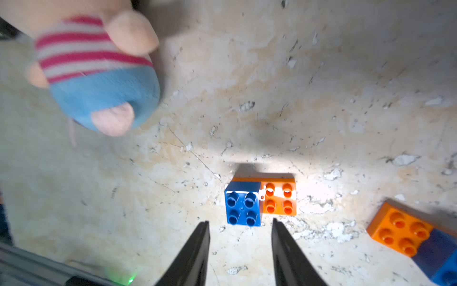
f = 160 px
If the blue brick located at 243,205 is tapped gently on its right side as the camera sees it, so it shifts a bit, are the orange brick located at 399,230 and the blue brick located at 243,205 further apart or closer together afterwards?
further apart
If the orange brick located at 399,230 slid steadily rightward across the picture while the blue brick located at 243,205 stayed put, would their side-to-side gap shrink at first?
no
